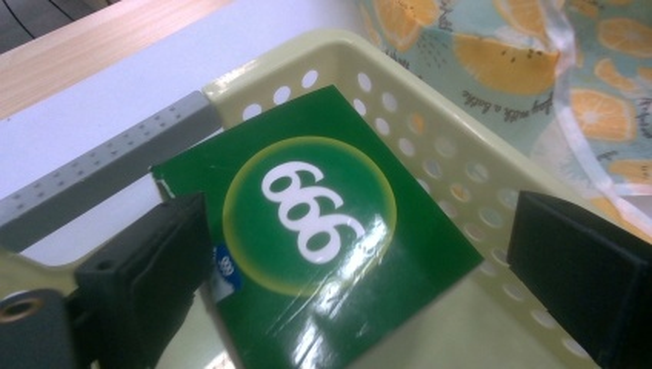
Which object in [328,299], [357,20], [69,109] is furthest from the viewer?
[357,20]

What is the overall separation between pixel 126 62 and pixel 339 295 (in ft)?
0.810

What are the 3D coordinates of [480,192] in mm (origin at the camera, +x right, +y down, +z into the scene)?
(60, 4, 128)

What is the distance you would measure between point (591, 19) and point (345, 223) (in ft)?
0.968

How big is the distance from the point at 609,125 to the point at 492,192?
0.511 feet

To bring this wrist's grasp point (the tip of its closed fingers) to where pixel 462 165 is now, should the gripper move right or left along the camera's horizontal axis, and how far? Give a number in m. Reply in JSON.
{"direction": "right", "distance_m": 0.042}

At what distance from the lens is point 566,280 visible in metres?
0.072

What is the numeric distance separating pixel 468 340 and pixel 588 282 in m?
0.105

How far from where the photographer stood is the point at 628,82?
0.753ft

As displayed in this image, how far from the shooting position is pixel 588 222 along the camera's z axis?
7.0cm

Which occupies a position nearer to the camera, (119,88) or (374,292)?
(374,292)

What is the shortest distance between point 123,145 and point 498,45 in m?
0.160

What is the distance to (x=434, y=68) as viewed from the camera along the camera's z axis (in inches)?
6.76

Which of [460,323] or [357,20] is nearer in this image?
[460,323]

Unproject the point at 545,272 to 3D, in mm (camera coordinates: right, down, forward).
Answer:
(52, 21, 78)

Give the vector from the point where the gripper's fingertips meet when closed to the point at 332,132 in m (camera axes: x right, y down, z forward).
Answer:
(-0.008, -0.025, 0.005)

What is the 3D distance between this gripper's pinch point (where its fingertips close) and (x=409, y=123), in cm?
4.6

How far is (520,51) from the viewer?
14.7 cm

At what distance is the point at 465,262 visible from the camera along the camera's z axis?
9.7cm

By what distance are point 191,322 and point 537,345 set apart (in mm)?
164

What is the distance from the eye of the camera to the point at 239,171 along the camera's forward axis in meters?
0.111

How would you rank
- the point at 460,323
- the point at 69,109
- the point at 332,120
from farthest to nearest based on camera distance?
the point at 69,109 → the point at 460,323 → the point at 332,120

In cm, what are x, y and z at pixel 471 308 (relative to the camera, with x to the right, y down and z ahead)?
(7.2, 6.1, 16.3)

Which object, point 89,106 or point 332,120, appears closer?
point 332,120

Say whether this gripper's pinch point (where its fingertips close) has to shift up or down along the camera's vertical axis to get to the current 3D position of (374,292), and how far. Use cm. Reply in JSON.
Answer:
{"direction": "down", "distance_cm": 2.3}

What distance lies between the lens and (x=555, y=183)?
10.2cm

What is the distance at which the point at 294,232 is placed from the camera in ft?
0.328
